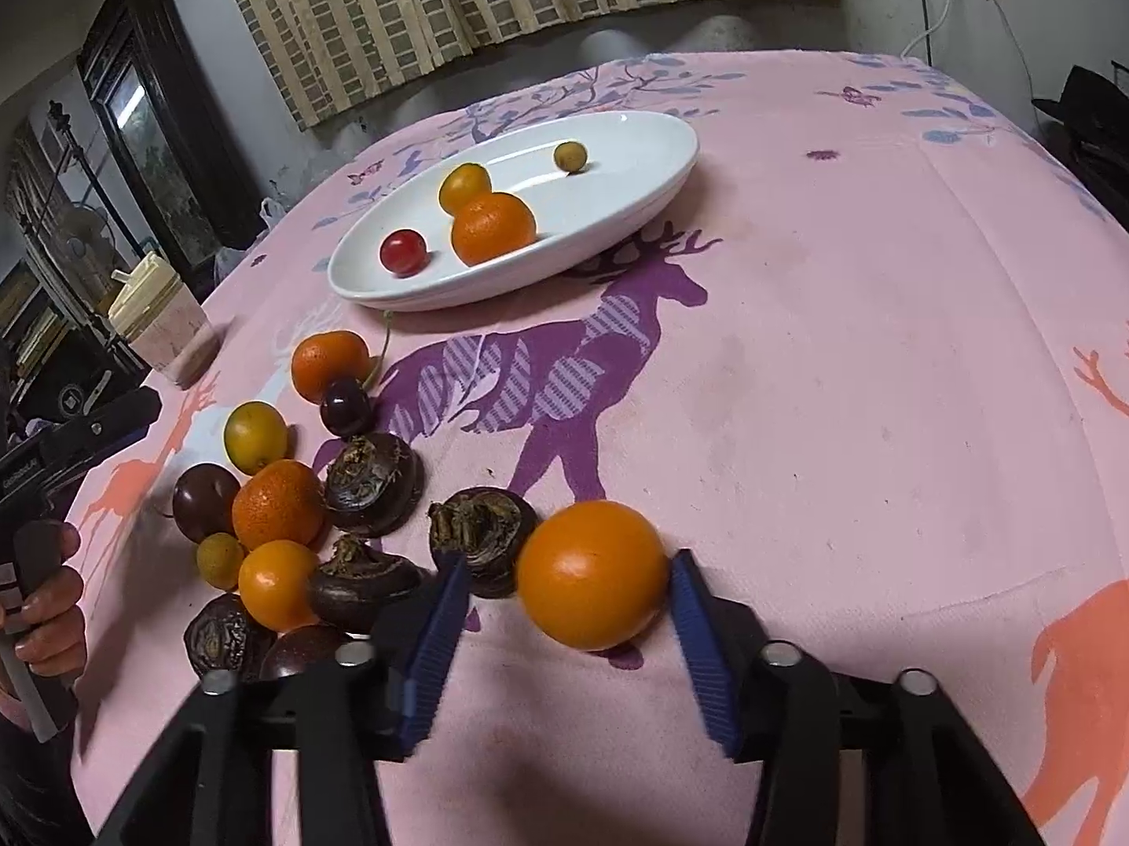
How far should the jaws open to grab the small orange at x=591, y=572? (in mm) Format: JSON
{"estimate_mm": 37}
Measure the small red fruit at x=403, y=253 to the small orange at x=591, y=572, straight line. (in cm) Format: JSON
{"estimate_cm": 24.6}
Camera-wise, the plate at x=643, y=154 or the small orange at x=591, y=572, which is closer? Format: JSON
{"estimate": "small orange"}
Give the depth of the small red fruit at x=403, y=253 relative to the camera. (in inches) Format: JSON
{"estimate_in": 10.7}
